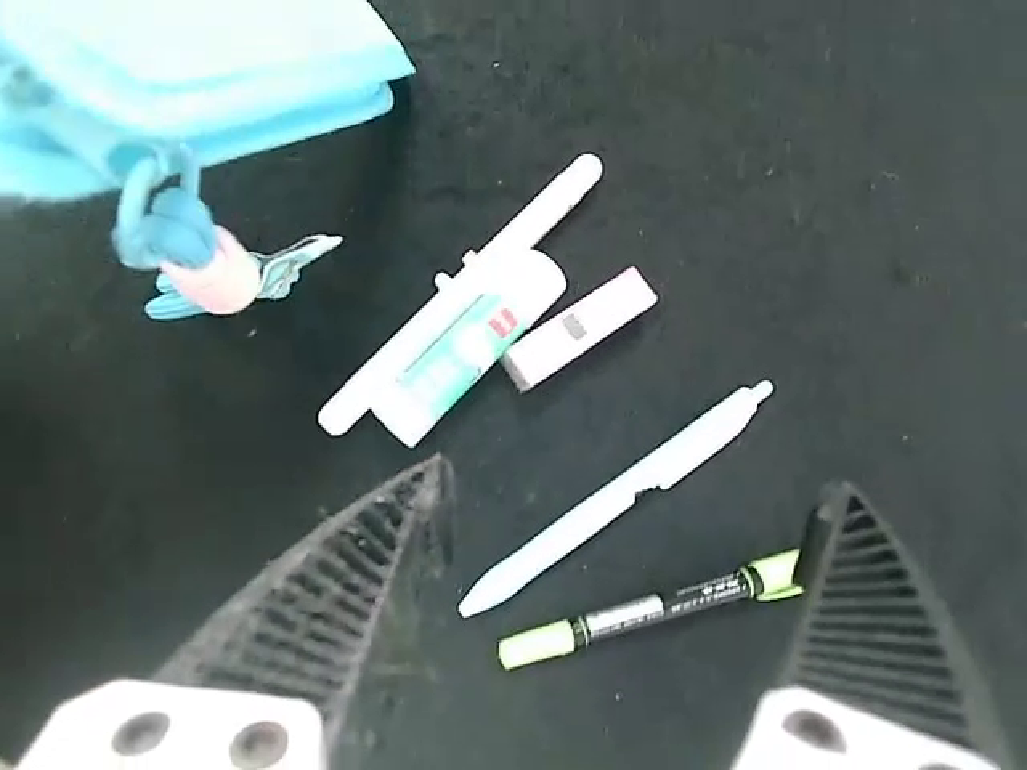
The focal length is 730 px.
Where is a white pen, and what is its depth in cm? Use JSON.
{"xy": [694, 445], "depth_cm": 27.8}
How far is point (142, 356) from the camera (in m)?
0.244
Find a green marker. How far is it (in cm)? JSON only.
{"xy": [764, 578], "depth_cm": 27.5}
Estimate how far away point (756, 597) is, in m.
0.275
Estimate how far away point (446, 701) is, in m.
0.252
